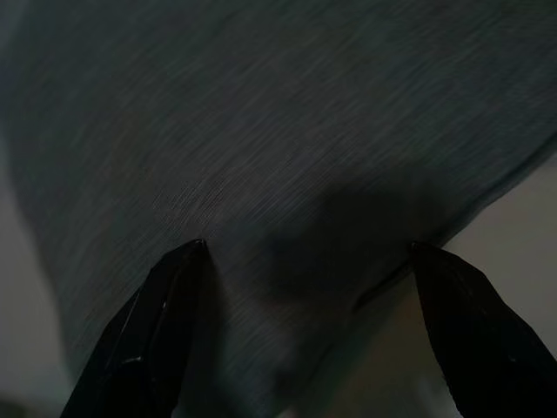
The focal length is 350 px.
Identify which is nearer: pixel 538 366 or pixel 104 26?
pixel 538 366

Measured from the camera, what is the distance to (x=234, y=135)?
0.104 meters

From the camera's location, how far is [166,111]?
11.0 centimetres

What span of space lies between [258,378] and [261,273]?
0.035m

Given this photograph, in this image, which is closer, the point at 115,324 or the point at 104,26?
the point at 115,324

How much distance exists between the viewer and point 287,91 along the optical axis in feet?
0.332

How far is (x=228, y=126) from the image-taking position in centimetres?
10.4

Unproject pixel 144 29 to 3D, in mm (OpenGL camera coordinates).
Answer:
(-44, 57, -116)

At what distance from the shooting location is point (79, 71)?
0.417 ft

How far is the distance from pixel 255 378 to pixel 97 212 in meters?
0.076

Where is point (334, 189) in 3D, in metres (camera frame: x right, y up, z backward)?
(0.015, 0.004, -0.098)

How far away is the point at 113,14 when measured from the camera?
11.8 centimetres

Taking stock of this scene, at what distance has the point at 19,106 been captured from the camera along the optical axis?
0.140 m

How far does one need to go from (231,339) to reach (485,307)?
0.237 ft

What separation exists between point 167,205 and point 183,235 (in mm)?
10

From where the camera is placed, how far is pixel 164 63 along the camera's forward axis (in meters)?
0.112

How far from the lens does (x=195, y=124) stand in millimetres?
107

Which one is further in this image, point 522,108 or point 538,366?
point 522,108

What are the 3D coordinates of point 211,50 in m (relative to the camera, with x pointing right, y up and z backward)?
(-0.021, 0.046, -0.108)

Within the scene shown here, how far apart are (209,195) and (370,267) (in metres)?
0.052

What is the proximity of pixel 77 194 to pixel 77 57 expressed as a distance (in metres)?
0.049
